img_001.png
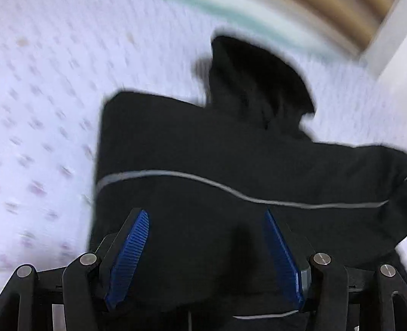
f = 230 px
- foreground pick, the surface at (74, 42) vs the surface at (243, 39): The surface at (74, 42).
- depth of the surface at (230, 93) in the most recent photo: 0.399 meters.
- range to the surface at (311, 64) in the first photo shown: 0.776 meters.
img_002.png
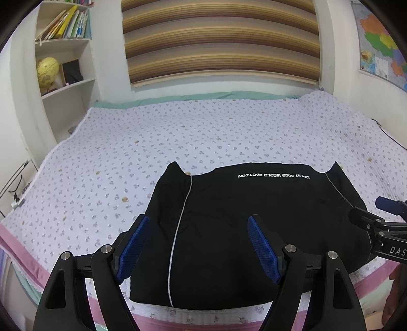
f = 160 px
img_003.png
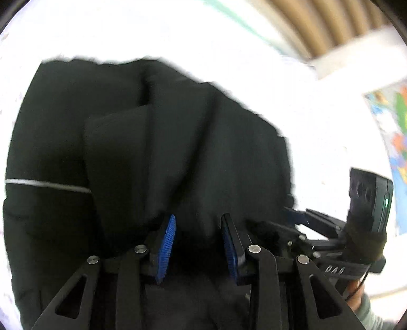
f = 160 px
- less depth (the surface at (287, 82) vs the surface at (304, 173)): The surface at (304, 173).
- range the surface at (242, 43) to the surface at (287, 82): 0.288 meters.
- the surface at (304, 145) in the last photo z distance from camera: 0.565 meters.
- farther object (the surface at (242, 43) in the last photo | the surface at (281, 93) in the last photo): The surface at (281, 93) in the last photo.
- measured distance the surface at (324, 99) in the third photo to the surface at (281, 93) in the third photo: 0.388 meters.
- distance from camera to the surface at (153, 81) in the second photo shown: 0.937 meters.
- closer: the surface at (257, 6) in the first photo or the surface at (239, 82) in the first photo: The surface at (239, 82) in the first photo.
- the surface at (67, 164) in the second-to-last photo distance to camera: 0.557 meters.
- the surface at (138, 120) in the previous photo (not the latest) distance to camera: 0.858 meters.
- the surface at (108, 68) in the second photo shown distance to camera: 0.821 meters.
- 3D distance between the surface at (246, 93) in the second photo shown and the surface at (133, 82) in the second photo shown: 0.807 meters.
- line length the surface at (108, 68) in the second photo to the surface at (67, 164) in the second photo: 0.769 meters.
